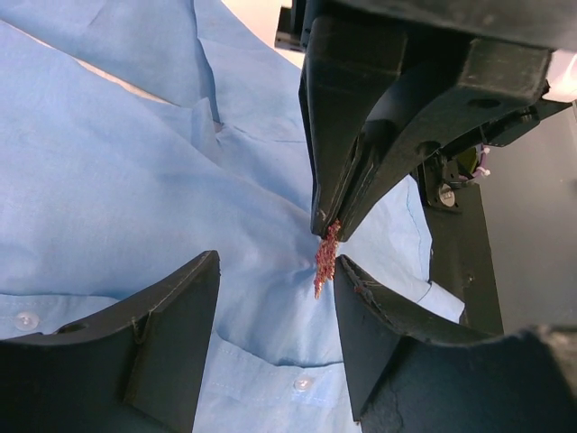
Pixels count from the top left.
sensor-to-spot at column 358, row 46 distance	8.2 centimeters
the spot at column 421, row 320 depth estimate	8.0 centimeters
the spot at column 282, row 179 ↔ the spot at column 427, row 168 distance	21.6 centimeters
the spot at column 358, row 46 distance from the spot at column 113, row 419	9.5 centimeters
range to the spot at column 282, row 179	31.4 centimeters
